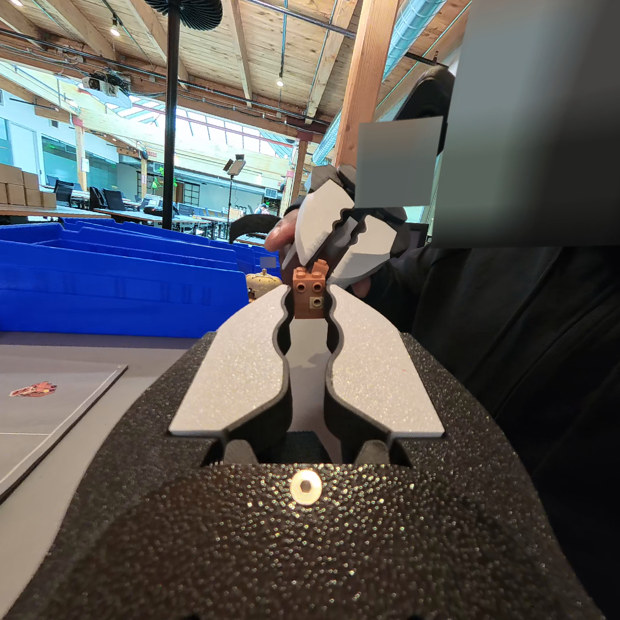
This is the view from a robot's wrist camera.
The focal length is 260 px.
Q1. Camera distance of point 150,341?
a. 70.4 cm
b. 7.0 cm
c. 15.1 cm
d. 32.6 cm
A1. d

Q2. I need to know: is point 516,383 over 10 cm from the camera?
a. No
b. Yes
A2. b

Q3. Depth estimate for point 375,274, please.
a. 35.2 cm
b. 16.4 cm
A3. a

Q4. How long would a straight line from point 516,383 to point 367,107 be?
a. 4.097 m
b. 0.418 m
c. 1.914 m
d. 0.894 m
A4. c

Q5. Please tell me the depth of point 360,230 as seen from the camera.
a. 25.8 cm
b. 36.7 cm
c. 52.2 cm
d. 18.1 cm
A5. d

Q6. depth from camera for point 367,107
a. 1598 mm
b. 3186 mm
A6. a

